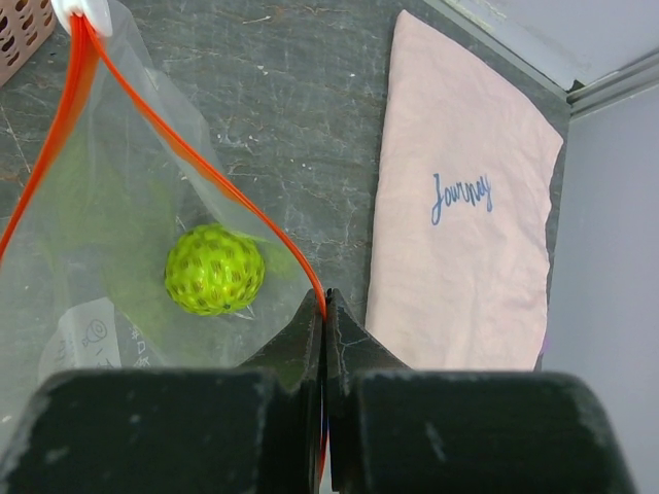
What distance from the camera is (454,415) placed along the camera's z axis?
3.2 cm

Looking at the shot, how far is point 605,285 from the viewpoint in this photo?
52.8 cm

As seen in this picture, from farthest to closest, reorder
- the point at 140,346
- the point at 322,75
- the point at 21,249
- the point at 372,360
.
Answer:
the point at 322,75
the point at 140,346
the point at 21,249
the point at 372,360

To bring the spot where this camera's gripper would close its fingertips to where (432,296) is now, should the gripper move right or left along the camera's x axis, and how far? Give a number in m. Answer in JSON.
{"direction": "right", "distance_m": 0.113}

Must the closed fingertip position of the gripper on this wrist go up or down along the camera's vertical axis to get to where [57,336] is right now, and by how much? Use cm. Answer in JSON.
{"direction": "down", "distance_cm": 5.2}

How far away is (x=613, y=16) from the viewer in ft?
1.779

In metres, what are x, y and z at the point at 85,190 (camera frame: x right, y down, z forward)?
(-0.216, -0.051, 0.354)

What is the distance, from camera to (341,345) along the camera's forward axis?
92 mm

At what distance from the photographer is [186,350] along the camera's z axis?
360mm

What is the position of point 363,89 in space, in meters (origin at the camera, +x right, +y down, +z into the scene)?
(0.040, -0.186, 0.468)

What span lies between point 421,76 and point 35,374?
0.477 meters

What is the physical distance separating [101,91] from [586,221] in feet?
2.073

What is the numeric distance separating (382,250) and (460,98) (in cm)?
22.6

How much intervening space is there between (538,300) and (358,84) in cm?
35.7

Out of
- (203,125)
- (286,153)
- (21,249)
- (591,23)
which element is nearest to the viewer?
(21,249)

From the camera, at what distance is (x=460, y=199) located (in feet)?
1.540

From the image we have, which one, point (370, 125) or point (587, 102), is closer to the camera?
point (370, 125)

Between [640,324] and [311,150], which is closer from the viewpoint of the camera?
[311,150]

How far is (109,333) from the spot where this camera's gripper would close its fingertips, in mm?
271

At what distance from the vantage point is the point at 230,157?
390 mm

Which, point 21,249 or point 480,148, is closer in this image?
point 21,249

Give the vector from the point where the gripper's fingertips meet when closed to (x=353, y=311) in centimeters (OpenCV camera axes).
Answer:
(2.8, 5.0, 27.6)

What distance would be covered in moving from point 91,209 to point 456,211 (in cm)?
37.4

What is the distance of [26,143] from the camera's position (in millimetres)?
320

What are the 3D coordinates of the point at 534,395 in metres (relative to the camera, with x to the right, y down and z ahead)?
(0.017, 0.012, 0.033)

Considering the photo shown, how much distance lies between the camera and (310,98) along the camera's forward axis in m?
0.436

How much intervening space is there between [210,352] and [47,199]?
0.192m
